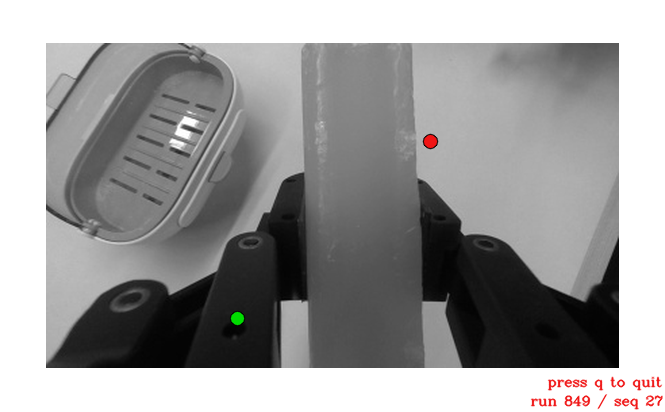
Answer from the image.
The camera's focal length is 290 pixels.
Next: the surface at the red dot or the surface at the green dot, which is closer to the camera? The surface at the green dot
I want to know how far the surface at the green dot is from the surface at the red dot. 20.8 centimeters
